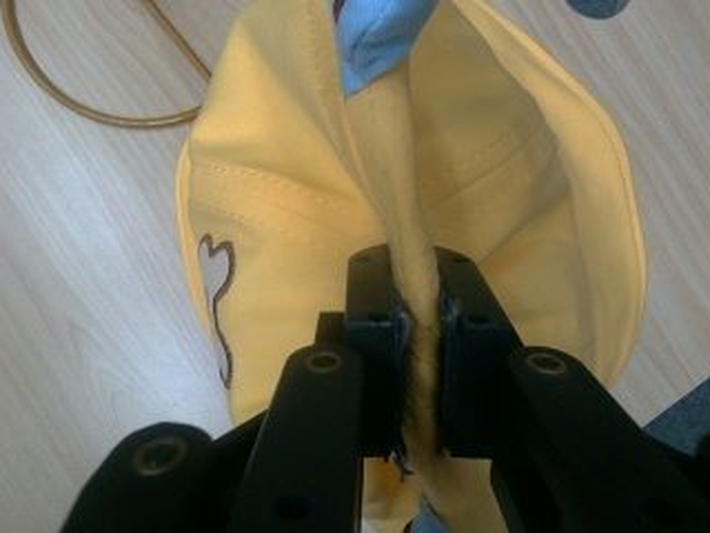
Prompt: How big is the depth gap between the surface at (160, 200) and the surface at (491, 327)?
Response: About 208 millimetres

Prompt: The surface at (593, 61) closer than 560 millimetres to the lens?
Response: Yep

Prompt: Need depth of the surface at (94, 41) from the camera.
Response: About 287 millimetres

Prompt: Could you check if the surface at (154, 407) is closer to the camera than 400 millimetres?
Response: Yep

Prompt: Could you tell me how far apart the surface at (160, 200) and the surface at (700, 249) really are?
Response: About 339 millimetres

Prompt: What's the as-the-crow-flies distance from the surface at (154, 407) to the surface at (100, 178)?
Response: About 138 millimetres

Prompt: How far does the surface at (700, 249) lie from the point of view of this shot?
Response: About 307 millimetres

